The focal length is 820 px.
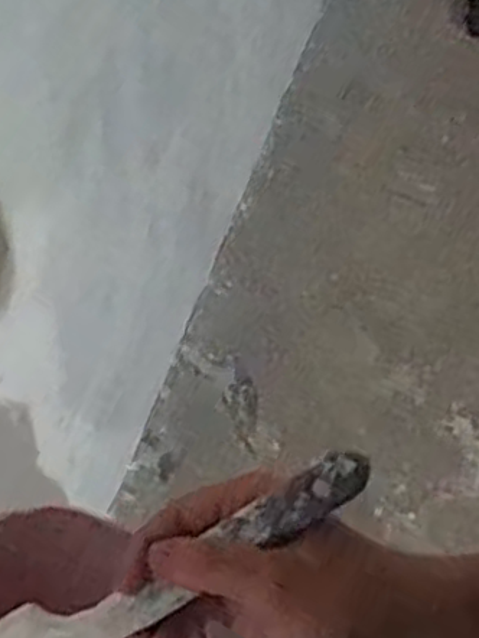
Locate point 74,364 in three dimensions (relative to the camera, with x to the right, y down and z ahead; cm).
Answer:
(-24.7, 6.6, 123.2)

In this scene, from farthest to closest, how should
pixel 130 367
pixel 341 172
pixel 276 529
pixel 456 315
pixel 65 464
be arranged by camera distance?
pixel 341 172 > pixel 456 315 > pixel 130 367 > pixel 65 464 > pixel 276 529

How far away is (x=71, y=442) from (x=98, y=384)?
0.101 m

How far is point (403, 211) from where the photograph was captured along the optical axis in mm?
2017

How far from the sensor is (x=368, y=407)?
1835 mm

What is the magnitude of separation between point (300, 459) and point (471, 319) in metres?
0.476

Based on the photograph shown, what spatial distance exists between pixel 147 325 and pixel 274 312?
51.4 cm

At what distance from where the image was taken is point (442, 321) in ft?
6.141

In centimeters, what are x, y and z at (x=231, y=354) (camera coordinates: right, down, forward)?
(-2.0, 7.2, 184.2)

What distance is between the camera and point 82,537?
0.492 metres

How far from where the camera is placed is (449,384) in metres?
1.845

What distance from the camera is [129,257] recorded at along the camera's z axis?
4.488ft

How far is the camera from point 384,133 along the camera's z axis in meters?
2.075

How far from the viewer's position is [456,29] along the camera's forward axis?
2.596 m

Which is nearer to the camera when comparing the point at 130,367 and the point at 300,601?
the point at 300,601

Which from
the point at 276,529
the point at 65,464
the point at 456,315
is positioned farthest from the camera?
the point at 456,315

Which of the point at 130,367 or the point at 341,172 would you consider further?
the point at 341,172

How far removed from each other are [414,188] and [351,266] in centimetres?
28.6

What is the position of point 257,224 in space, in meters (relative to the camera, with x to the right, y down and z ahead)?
(0.044, -0.235, 2.022)

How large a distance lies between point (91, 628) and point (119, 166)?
90.4 centimetres

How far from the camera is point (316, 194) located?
6.882 feet

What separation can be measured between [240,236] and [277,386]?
381 mm

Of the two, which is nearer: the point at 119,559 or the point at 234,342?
the point at 119,559
